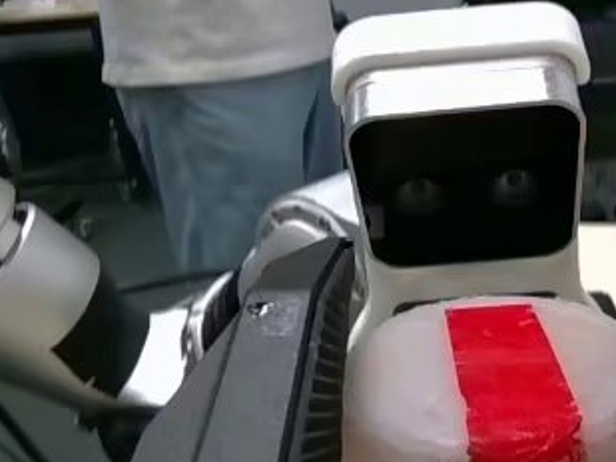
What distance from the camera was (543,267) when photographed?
0.467ft

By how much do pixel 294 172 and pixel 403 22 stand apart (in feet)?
2.884

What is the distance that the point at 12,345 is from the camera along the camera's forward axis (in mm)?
328

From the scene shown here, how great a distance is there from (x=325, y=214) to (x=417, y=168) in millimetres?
169

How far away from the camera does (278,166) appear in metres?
1.005

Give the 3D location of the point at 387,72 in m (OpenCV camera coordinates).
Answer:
(0.013, -0.026, 0.127)

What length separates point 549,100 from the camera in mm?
117

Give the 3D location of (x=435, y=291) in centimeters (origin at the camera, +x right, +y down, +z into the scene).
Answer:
(2.4, 1.1, 14.6)

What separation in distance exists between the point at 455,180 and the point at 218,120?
0.886 meters

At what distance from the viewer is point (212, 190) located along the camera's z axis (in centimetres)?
101.0

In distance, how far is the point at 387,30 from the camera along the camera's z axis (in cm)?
13.2

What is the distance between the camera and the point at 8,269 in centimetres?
31.8

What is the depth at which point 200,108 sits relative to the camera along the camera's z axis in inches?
39.24

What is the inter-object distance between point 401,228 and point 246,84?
0.876 m

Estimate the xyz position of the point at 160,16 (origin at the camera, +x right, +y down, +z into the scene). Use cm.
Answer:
(-18.1, -26.8, 99.1)

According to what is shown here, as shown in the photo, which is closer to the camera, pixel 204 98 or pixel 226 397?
pixel 226 397

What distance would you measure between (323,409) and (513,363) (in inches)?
1.00

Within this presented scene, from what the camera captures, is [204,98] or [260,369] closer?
[260,369]

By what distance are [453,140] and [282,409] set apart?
2.72 inches

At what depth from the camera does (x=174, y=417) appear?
70 mm
